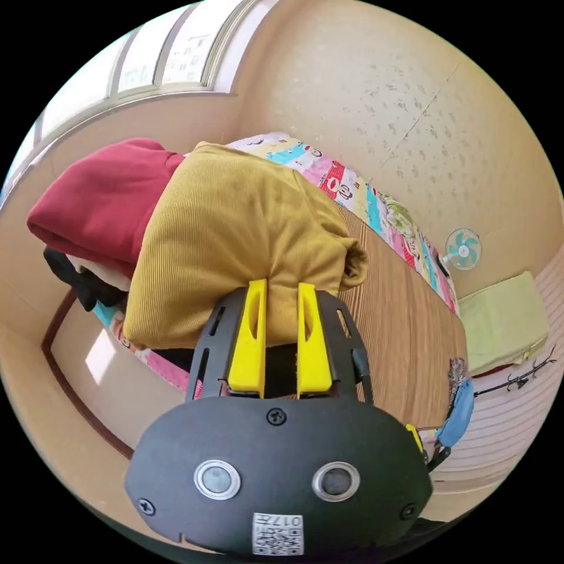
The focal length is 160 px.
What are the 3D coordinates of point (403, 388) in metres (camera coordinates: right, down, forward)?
(0.518, 0.442, 0.536)

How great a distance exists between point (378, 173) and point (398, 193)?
356mm

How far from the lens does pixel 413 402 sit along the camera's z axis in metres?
0.524

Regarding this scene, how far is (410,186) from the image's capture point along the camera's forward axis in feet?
4.642

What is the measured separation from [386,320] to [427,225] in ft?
6.657

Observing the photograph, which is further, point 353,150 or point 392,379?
point 353,150

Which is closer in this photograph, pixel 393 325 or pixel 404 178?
pixel 393 325

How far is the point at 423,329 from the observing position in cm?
80.6

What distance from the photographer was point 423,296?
3.251 ft

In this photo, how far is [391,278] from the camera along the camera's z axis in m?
0.860

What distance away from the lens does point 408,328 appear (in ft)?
2.403

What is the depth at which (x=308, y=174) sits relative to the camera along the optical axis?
41.90 inches

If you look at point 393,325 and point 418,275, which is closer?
point 393,325

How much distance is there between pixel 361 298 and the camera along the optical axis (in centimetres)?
66.8

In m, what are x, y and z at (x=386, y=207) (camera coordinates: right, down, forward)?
(1.082, -0.877, 1.465)

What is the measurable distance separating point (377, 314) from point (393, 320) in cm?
13.1

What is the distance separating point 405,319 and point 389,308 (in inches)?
5.99
